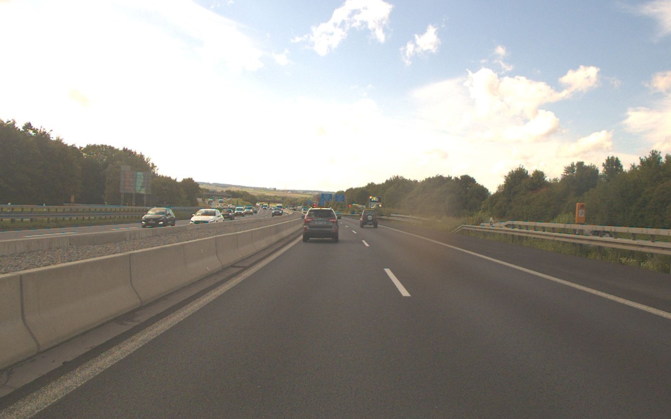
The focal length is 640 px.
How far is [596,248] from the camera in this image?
25066mm

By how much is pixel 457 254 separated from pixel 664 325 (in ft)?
48.1

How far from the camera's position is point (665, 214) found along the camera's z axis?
246 ft

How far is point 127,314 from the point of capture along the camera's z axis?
9.77 metres

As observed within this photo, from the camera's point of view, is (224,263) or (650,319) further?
(224,263)

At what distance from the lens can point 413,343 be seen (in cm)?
760

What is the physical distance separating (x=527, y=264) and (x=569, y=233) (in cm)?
834

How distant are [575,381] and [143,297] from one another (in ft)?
23.4

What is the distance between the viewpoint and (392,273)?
1617 centimetres

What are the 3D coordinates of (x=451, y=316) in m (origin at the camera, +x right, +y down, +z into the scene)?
(1.74, 1.53, 9.57)

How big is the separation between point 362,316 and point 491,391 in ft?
13.5

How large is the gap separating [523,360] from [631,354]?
134 centimetres

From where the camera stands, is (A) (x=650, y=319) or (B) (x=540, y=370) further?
(A) (x=650, y=319)

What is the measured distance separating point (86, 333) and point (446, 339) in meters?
4.47

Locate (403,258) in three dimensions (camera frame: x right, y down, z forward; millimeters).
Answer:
(2274, 1583, 21427)

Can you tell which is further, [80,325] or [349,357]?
[80,325]

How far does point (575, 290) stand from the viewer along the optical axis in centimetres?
1294

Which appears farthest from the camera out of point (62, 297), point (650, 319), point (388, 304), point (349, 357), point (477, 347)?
point (388, 304)

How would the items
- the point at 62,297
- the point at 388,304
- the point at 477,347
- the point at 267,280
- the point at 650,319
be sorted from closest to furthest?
1. the point at 477,347
2. the point at 62,297
3. the point at 650,319
4. the point at 388,304
5. the point at 267,280

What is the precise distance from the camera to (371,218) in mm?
60976

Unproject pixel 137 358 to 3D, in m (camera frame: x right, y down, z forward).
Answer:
(-2.08, 1.49, 6.79)

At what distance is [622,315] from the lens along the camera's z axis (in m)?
9.66

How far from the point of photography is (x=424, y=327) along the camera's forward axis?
341 inches
